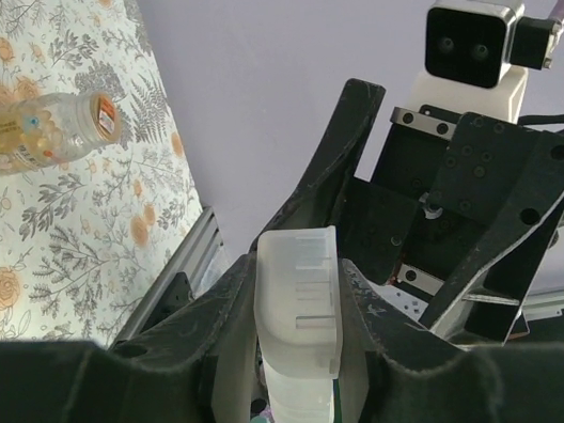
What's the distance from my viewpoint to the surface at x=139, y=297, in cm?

53.0 centimetres

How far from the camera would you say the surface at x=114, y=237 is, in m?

0.503 metres

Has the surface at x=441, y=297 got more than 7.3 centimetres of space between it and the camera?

yes

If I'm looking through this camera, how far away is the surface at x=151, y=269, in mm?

570 millimetres

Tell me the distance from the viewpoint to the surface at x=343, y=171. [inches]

9.2 inches

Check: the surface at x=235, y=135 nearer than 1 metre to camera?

yes

